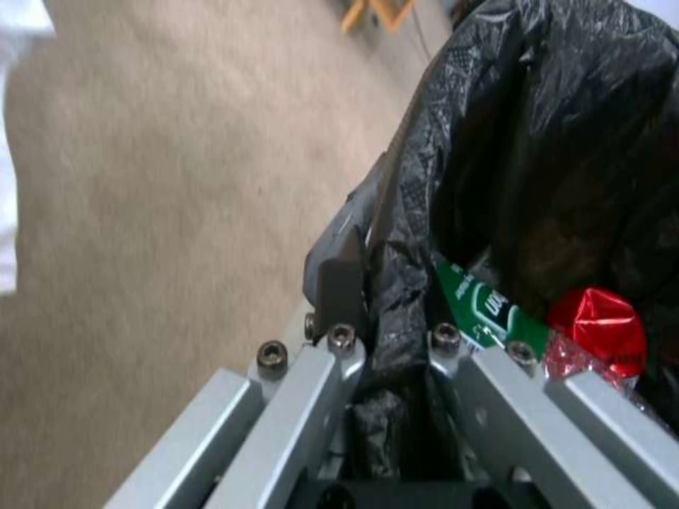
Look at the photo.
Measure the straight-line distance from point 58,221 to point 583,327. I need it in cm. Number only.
58.8

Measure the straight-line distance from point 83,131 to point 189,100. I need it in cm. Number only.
21.1

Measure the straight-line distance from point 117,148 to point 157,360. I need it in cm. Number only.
27.1

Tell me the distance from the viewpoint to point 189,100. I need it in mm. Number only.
691

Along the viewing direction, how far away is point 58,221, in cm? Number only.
45.9

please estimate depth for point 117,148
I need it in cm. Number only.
55.3

